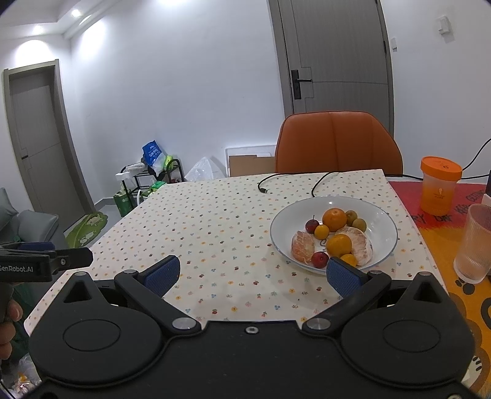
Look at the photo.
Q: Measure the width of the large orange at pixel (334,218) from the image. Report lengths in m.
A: 0.037 m
